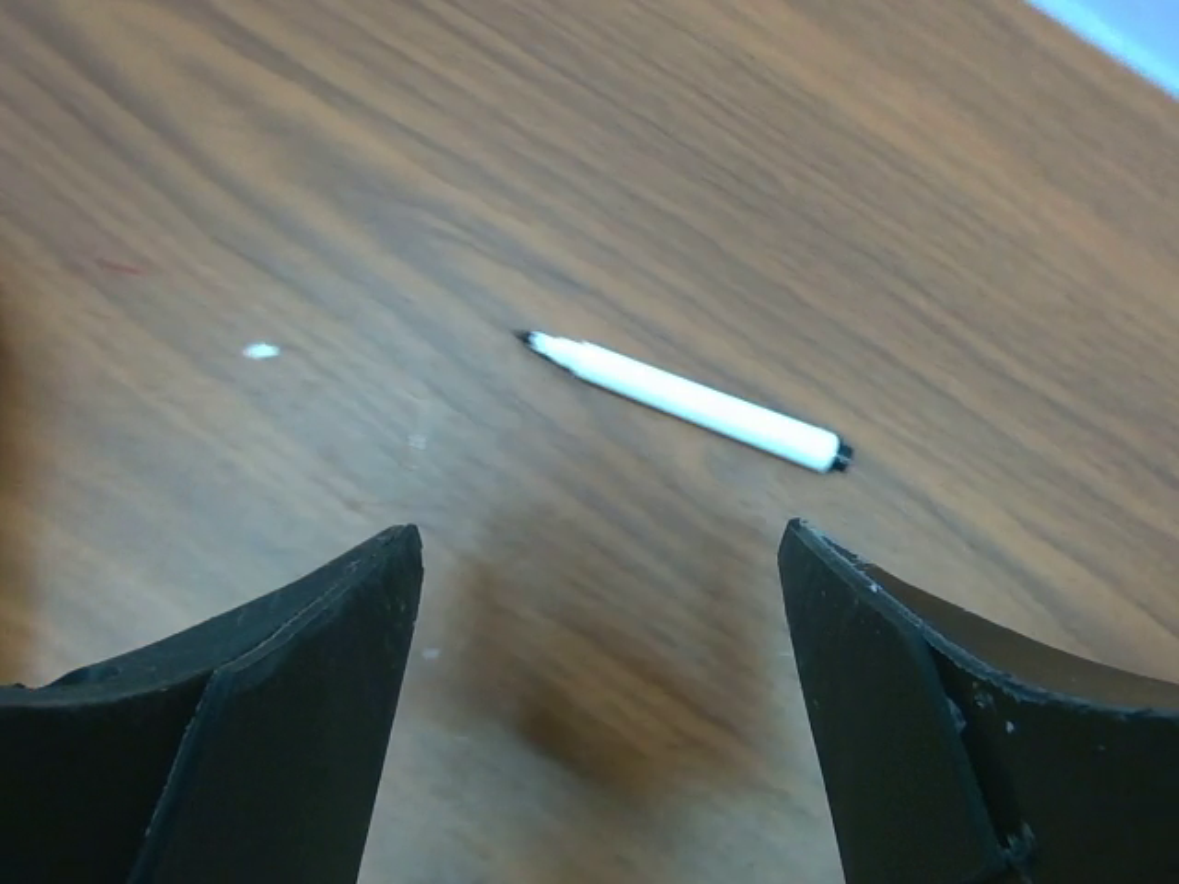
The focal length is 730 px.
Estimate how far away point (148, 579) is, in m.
0.17
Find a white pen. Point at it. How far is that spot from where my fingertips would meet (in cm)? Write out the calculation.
Where the fingertips would meet: at (597, 540), depth ≈ 14.9 cm
White pen: at (800, 442), depth ≈ 17.6 cm
Ahead = object depth − fingertip depth = 17.6 − 14.9 = 2.7 cm
Right of the fingertips ≈ 4.9 cm
Down from the fingertips ≈ -2.0 cm
Distance = √(ahead² + right² + down²) = √(2.7² + 4.9² + (-2.0)²) = 5.9 cm
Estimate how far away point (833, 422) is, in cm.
18.3
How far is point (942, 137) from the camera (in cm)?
19.3
